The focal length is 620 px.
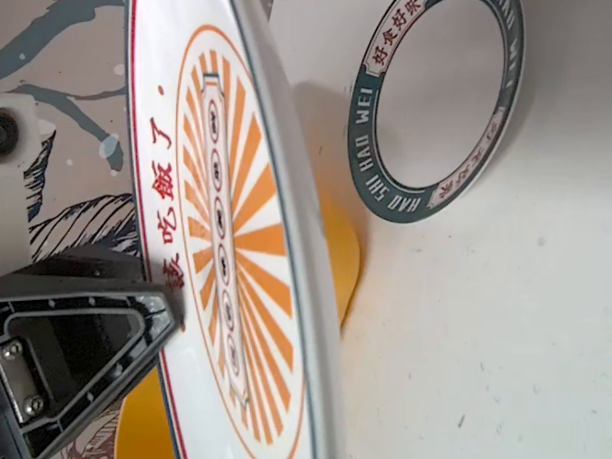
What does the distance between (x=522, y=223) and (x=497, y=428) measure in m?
0.102

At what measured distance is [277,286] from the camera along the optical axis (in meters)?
0.140

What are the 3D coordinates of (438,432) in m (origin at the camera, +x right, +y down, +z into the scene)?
(0.079, 0.108, 0.378)

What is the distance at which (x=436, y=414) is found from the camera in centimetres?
38.3

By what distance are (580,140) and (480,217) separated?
0.252 feet

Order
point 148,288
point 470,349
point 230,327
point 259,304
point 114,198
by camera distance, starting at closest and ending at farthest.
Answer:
point 259,304 < point 230,327 < point 148,288 < point 470,349 < point 114,198

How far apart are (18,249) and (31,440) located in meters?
0.075

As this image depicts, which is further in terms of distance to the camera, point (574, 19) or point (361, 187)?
point (361, 187)

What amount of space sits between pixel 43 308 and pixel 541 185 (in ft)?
0.824

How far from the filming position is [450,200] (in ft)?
1.233

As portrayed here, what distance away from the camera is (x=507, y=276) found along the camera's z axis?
34.9cm

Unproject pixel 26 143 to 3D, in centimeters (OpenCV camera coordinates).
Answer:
(-12.1, -3.7, 27.5)

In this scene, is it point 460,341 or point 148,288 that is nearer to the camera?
point 148,288

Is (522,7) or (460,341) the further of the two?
(460,341)

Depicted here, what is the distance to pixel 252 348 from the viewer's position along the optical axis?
0.167 m

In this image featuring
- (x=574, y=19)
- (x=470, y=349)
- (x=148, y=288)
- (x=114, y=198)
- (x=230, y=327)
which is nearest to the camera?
(x=230, y=327)

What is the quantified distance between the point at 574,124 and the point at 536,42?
0.061 meters

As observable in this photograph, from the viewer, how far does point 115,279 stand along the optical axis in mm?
240

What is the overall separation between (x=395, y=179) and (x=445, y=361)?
124 millimetres

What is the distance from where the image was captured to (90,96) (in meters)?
0.732

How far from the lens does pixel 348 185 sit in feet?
1.681

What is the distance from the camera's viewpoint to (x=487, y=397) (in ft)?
1.144

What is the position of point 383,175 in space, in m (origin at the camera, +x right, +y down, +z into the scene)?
(0.059, -0.039, 0.454)
